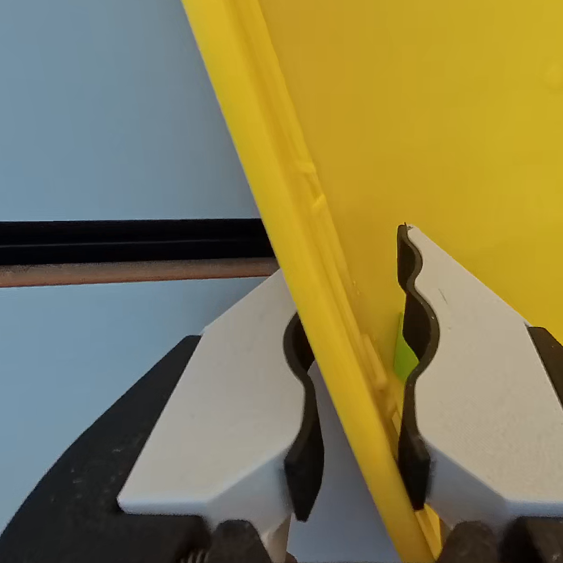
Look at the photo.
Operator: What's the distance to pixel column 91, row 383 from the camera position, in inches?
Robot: 6.8
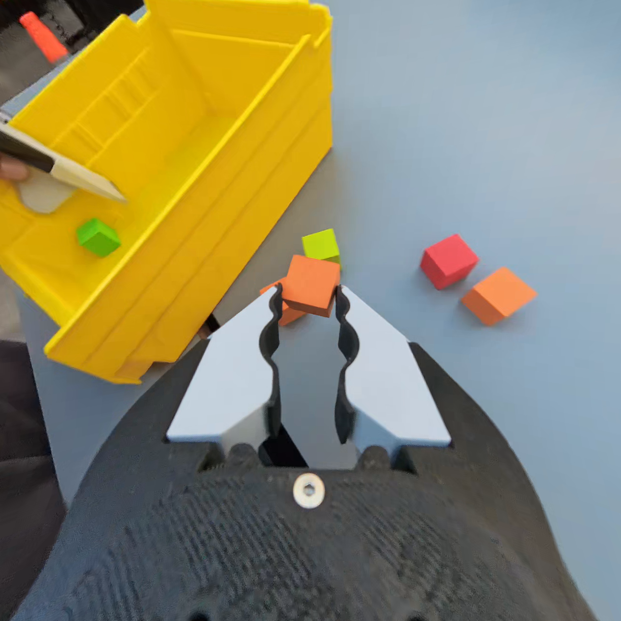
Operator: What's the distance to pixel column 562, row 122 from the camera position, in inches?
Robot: 8.8
